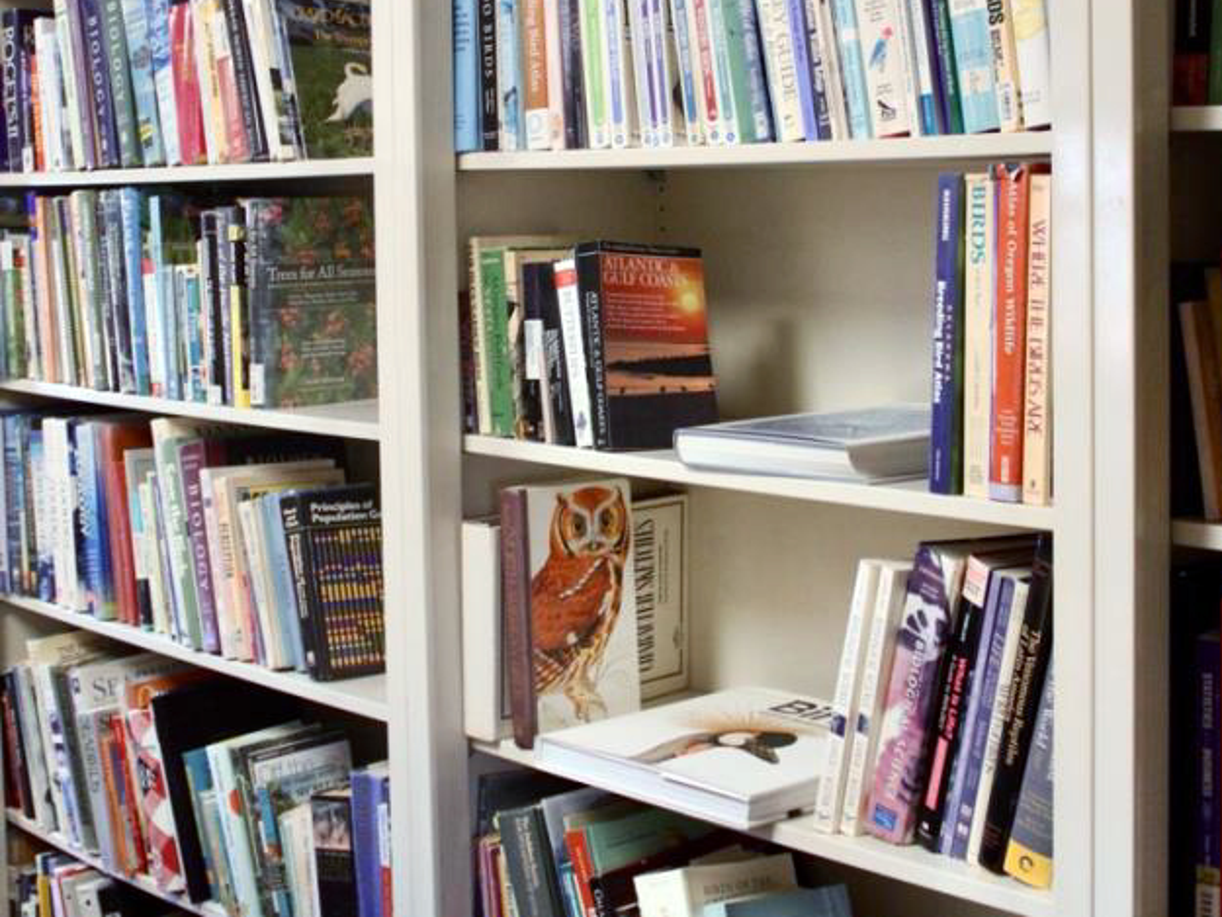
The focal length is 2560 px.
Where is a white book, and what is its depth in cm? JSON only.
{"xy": [978, 341], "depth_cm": 211.6}
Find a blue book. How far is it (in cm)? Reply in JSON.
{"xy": [949, 341], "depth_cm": 213.1}
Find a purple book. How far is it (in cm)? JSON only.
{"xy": [912, 689], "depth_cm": 220.3}
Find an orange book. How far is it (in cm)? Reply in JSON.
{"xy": [1007, 329], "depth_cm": 209.5}
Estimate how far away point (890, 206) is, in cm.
250.3
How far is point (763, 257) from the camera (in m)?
2.636
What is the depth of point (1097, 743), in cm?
202.4
